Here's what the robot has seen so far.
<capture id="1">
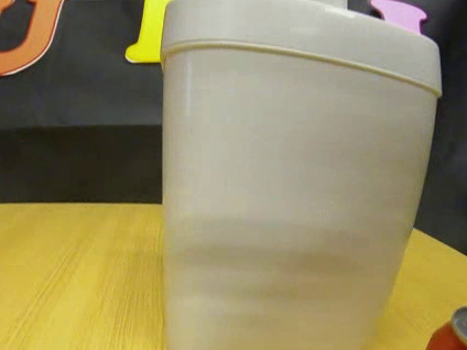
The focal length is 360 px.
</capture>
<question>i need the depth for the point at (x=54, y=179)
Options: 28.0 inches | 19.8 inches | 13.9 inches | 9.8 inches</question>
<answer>28.0 inches</answer>
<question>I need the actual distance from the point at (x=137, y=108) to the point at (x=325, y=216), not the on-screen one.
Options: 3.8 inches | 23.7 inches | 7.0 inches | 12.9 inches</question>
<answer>23.7 inches</answer>
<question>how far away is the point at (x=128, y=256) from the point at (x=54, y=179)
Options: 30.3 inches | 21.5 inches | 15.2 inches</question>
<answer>15.2 inches</answer>
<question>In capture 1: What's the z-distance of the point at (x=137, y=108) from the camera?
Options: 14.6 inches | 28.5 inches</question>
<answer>28.5 inches</answer>
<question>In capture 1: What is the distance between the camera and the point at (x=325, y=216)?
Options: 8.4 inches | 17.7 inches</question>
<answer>8.4 inches</answer>
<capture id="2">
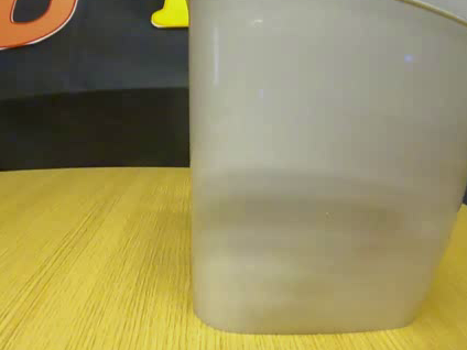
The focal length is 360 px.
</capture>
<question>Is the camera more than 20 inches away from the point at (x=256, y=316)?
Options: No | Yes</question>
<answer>No</answer>
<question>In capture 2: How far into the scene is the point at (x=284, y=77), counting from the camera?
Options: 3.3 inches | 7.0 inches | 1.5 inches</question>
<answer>7.0 inches</answer>
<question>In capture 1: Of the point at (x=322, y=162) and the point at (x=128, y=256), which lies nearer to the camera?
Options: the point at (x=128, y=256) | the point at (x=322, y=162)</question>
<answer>the point at (x=322, y=162)</answer>
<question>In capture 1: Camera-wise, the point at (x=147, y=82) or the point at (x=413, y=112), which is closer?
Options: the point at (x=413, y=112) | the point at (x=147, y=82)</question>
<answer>the point at (x=413, y=112)</answer>
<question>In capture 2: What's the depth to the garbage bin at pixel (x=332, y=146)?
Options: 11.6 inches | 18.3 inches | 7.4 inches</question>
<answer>7.4 inches</answer>
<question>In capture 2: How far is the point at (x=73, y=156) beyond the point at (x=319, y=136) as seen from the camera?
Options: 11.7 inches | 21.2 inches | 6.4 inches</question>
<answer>21.2 inches</answer>
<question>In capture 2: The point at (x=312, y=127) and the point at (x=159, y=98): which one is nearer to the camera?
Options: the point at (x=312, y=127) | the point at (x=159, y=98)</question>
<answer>the point at (x=312, y=127)</answer>
